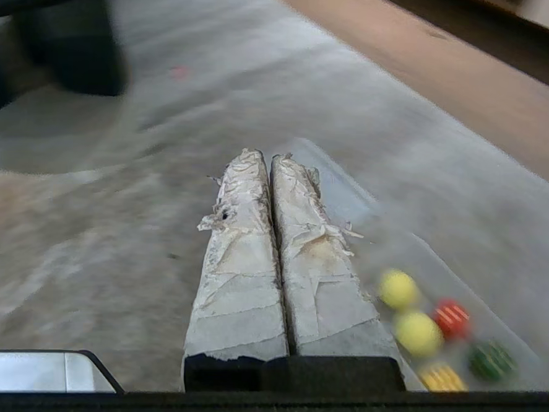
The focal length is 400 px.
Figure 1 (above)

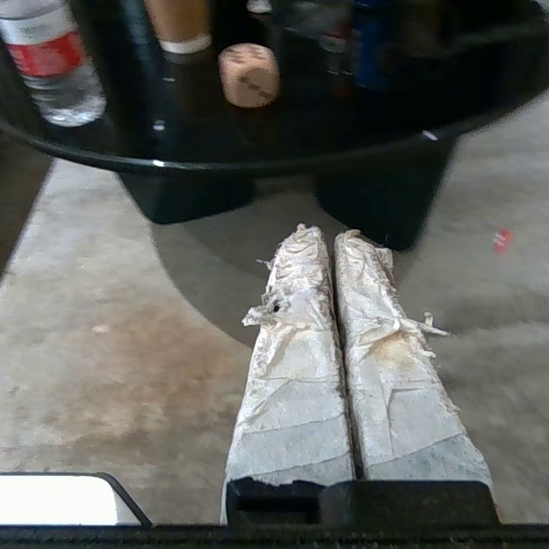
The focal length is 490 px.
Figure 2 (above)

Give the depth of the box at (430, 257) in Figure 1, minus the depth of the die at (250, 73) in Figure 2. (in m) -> 0.274 m
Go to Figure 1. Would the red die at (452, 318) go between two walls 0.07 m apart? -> Yes
